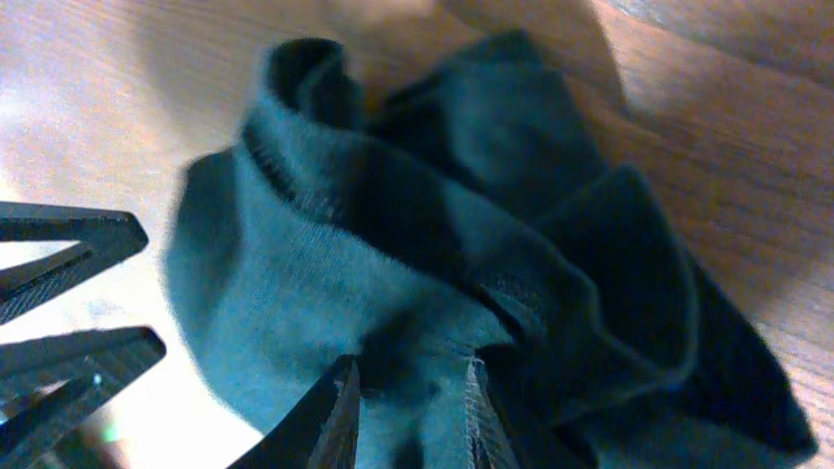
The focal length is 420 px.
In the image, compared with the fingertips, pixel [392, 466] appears lower.
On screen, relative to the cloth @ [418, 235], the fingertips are lower.
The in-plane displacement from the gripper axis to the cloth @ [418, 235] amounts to 0.1 centimeters to the right and 3.0 centimeters up.
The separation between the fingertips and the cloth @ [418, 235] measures 3.4 centimeters.
